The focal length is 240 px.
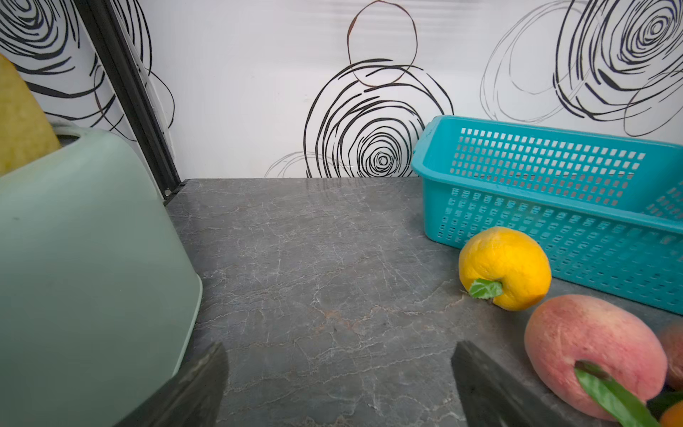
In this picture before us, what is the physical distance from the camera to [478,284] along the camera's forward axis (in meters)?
0.223

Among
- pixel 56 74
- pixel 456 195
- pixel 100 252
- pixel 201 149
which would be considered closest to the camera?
pixel 100 252

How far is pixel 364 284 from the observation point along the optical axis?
0.883 feet

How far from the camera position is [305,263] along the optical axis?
0.966ft

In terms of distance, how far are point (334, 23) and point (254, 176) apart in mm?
300

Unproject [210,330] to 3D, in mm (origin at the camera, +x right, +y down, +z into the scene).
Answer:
(-122, 101, 228)

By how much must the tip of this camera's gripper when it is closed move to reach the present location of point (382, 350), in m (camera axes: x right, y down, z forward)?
(0.038, 0.062, 0.118)

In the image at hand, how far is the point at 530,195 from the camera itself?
0.222 metres

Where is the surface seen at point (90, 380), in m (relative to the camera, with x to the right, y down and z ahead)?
(-0.131, 0.081, 0.125)

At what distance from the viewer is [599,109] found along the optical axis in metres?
0.484

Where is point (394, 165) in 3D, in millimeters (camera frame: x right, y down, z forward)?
(120, -103, 519)

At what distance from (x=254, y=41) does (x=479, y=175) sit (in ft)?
1.489

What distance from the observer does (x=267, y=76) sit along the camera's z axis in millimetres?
423

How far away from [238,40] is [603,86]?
684 millimetres

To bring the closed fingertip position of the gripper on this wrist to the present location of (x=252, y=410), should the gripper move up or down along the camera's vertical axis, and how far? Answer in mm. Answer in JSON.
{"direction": "down", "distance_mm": 86}

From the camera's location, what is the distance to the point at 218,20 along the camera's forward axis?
1.249 ft

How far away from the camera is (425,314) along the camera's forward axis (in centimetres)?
24.1

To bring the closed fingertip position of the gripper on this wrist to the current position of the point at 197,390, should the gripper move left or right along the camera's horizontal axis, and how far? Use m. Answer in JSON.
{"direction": "left", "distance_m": 0.044}

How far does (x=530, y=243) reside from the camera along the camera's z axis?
225mm

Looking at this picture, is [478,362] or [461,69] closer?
[478,362]

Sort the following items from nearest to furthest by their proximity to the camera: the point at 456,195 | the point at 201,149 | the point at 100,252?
the point at 100,252 < the point at 456,195 < the point at 201,149

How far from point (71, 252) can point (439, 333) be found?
0.877 ft

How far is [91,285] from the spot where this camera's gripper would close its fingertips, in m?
0.139

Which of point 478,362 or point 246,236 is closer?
point 478,362

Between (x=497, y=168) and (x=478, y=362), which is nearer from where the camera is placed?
(x=478, y=362)

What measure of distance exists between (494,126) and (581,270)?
0.834 ft

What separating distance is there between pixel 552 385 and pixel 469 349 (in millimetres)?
163
